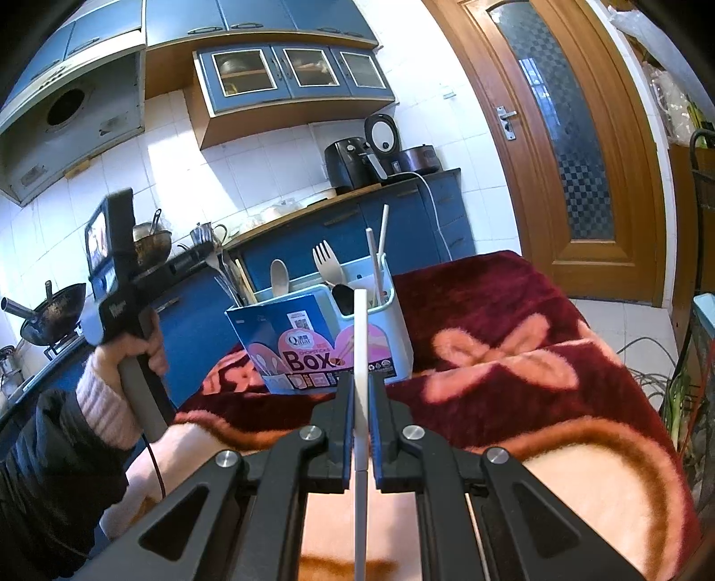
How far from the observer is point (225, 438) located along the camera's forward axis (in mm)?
263

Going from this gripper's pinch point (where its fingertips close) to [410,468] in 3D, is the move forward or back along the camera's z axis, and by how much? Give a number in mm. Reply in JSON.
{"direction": "back", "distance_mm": 66}

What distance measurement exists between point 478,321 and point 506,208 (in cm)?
127.1

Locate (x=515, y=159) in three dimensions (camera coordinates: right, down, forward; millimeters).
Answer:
(775, -744, 1036)

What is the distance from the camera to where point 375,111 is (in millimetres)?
1418

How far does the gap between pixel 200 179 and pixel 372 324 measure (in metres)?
1.215

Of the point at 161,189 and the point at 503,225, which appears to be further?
the point at 503,225

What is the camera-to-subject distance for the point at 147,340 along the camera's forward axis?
0.191m

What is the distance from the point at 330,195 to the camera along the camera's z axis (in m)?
1.146

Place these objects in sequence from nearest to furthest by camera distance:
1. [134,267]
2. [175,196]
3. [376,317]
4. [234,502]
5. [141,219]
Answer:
[234,502], [134,267], [376,317], [141,219], [175,196]

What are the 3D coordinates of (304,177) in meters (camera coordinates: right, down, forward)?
(-0.289, -0.712, 1.324)

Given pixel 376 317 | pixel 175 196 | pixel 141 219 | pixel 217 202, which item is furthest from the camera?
pixel 217 202

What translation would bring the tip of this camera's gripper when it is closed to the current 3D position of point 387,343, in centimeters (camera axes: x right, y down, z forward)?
(2.7, -0.5, 13.0)

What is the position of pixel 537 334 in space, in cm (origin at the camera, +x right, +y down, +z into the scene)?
(19.7, 2.7, 25.4)

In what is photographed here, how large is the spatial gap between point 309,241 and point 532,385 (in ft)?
2.506

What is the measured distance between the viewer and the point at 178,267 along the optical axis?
0.642 feet

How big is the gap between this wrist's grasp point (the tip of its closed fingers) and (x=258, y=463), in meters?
0.071

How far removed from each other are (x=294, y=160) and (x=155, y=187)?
73.1 centimetres

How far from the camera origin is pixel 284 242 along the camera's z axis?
2.560 ft

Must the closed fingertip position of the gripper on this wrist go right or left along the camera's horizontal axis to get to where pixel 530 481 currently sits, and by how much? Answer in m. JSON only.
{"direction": "right", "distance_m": 0.040}

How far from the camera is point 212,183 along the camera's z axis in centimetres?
103.8

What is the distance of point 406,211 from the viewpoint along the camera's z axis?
1.103 metres

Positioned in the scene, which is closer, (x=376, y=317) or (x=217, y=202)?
(x=376, y=317)

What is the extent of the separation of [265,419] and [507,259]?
0.454 metres

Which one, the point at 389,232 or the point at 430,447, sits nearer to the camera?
the point at 430,447

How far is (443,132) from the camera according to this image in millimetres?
1244

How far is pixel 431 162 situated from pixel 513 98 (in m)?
0.591
